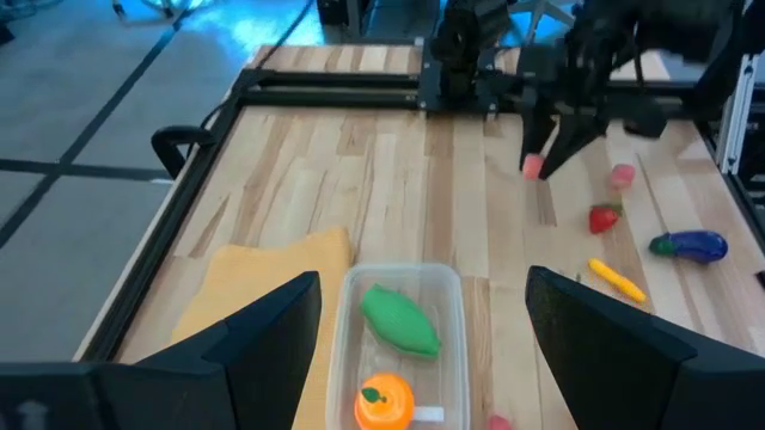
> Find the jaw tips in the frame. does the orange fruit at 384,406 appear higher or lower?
lower
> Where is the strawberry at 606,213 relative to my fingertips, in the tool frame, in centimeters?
right: 25; down: 10; forward: 34
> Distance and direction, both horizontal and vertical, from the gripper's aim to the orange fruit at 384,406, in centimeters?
left: 1; down: 21
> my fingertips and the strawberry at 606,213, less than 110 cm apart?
yes
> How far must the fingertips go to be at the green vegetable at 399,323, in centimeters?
28
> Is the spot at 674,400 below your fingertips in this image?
yes
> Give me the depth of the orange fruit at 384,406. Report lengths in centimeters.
33
